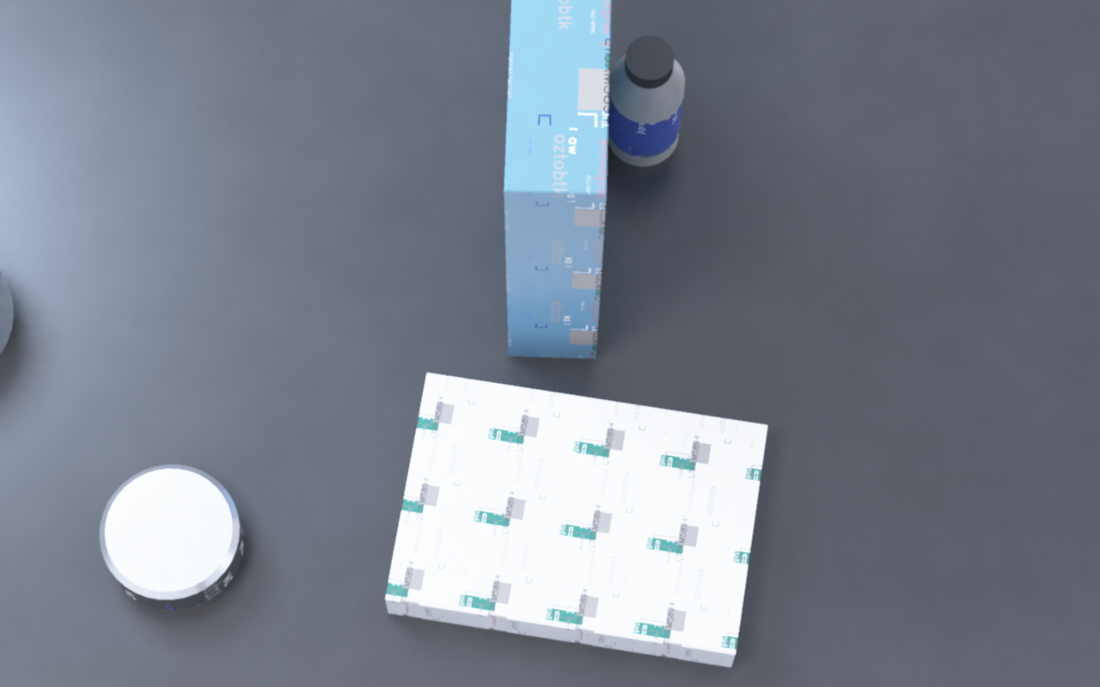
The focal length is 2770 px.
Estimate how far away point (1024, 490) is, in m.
1.726
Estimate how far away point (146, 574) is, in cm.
166.9
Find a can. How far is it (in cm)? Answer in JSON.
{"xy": [172, 537], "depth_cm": 167.7}
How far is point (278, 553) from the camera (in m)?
1.710
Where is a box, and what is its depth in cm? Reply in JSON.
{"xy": [556, 174], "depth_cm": 149.8}
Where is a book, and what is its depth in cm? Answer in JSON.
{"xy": [577, 519], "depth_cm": 168.1}
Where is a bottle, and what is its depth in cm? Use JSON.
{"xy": [645, 102], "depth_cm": 171.3}
